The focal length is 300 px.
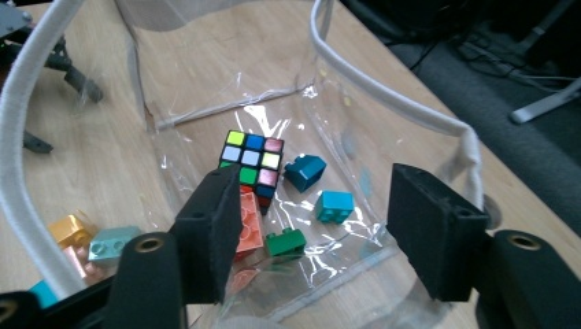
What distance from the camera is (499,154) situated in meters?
1.320

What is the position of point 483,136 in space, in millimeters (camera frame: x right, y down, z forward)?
(893, -135, 1365)

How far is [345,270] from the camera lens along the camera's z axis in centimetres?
29.0

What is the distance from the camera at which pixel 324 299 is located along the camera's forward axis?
0.277 meters

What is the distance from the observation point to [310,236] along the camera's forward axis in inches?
12.08

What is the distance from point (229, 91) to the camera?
0.393 m

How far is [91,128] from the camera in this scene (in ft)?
1.098

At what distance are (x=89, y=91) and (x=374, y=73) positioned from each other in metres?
0.384

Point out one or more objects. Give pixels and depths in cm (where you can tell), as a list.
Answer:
- green brick [285, 241]: 25.5 cm
- colour-tiled puzzle cube [252, 159]: 27.7 cm
- orange-red brick [248, 221]

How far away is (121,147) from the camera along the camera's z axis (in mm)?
327

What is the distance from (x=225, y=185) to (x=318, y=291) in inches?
8.87

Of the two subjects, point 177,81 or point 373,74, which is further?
point 373,74

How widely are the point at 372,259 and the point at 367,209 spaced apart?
0.058 metres

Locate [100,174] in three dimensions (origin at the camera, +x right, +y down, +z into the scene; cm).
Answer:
(-19.6, 1.0, 30.8)

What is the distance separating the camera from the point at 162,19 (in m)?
0.205

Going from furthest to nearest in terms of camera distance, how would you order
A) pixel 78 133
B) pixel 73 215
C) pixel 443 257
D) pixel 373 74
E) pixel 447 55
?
pixel 447 55
pixel 373 74
pixel 78 133
pixel 73 215
pixel 443 257

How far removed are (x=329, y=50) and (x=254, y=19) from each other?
372 mm
